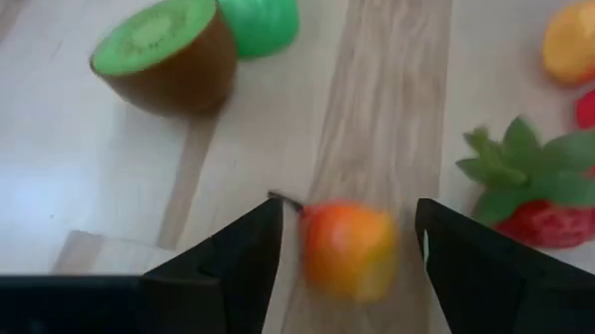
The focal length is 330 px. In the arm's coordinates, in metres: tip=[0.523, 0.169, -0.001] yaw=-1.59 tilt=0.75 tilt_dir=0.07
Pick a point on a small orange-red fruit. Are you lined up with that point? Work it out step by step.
Small orange-red fruit: at (347, 249)
Spot straight below the gripper: (351, 210)
Offset right in the picture: about -0.002 m
Offset up in the picture: about -0.013 m
Picture right, in the arm's axes = (cos(yaw), sin(yaw)) = (cos(-1.59), sin(-1.59)) = (-0.019, -1.000)
Picture up, in the arm's axes = (-sin(yaw), cos(yaw)) = (1.000, -0.019)
Move = offset right * picture right + offset up * picture up = -0.002 * (-0.019, -1.000) + (-0.013) * (1.000, -0.019) = (-0.013, 0.002) m
Goal = tip + move = (0.523, 0.169) + (-0.013, 0.002) = (0.510, 0.171) m
Distance to move = sqrt((-0.013)^2 + 0.002^2) = 0.013 m
Lined up (within 0.02 m)? 0.013 < 0.02, so yes
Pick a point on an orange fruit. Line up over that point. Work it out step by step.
Orange fruit: at (589, 35)
Spot straight below the gripper: (351, 210)
Offset right in the picture: about 0.084 m
Offset up in the picture: about 0.056 m
Picture right, in the arm's axes = (cos(yaw), sin(yaw)) = (cos(-1.59), sin(-1.59)) = (-0.019, -1.000)
Picture up, in the arm's axes = (-sin(yaw), cos(yaw)) = (1.000, -0.019)
Move = offset right * picture right + offset up * picture up = 0.084 * (-0.019, -1.000) + 0.056 * (1.000, -0.019) = (0.054, -0.085) m
Goal = tip + move = (0.523, 0.169) + (0.054, -0.085) = (0.577, 0.084) m
Distance to move = sqrt(0.054^2 + (-0.085)^2) = 0.101 m
Lined up to begin with (within 0.02 m)? 0.101 >= 0.02, so no
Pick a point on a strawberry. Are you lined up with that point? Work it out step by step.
Strawberry: at (528, 194)
Spot straight below the gripper: (351, 210)
Offset right in the picture: about 0.049 m
Offset up in the picture: about -0.001 m
Picture right, in the arm's axes = (cos(yaw), sin(yaw)) = (cos(-1.59), sin(-1.59)) = (-0.019, -1.000)
Picture up, in the arm's axes = (-sin(yaw), cos(yaw)) = (1.000, -0.019)
Move = offset right * picture right + offset up * picture up = 0.049 * (-0.019, -1.000) + (-0.001) * (1.000, -0.019) = (-0.002, -0.049) m
Goal = tip + move = (0.523, 0.169) + (-0.002, -0.049) = (0.521, 0.120) m
Distance to move = sqrt((-0.002)^2 + (-0.049)^2) = 0.049 m
Lined up (within 0.02 m)? 0.049 >= 0.02, so no
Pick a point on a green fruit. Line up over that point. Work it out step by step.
Green fruit: at (250, 11)
Spot straight below the gripper: (351, 210)
Offset right in the picture: about -0.038 m
Offset up in the picture: about 0.079 m
Picture right, in the arm's axes = (cos(yaw), sin(yaw)) = (cos(-1.59), sin(-1.59)) = (-0.019, -1.000)
Picture up, in the arm's axes = (-sin(yaw), cos(yaw)) = (1.000, -0.019)
Move = offset right * picture right + offset up * picture up = -0.038 * (-0.019, -1.000) + 0.079 * (1.000, -0.019) = (0.080, 0.036) m
Goal = tip + move = (0.523, 0.169) + (0.080, 0.036) = (0.603, 0.205) m
Distance to move = sqrt(0.080^2 + 0.036^2) = 0.088 m
Lined up to begin with (within 0.02 m)? 0.088 >= 0.02, so no
